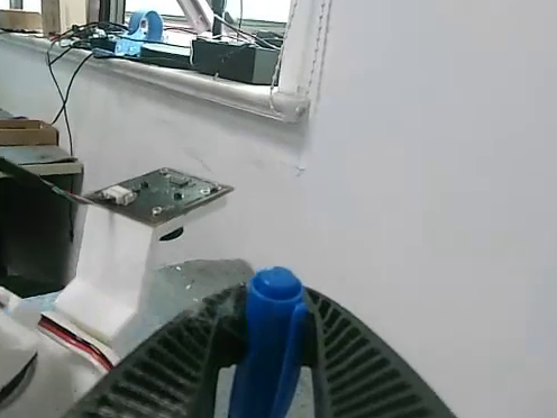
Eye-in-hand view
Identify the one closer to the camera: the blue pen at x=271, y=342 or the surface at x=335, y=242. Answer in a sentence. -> Out of the blue pen at x=271, y=342 and the surface at x=335, y=242, closest to the camera is the blue pen at x=271, y=342.
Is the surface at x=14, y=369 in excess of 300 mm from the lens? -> No
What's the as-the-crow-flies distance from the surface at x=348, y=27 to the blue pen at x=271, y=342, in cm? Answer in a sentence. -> The distance of the surface at x=348, y=27 from the blue pen at x=271, y=342 is about 56.9 cm.
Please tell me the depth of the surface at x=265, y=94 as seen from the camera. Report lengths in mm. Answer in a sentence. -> From the lens, the surface at x=265, y=94 is about 714 mm away.
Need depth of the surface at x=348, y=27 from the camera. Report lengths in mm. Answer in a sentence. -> Seen from the camera, the surface at x=348, y=27 lies at a depth of 621 mm.
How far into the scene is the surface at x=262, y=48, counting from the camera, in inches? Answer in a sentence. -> The camera is separated from the surface at x=262, y=48 by 30.7 in.
